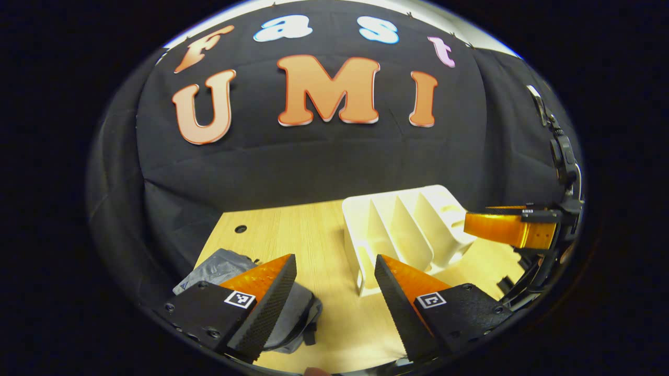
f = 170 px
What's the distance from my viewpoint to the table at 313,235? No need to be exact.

566 mm

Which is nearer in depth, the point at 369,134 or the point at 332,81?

the point at 332,81

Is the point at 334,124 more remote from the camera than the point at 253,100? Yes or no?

yes

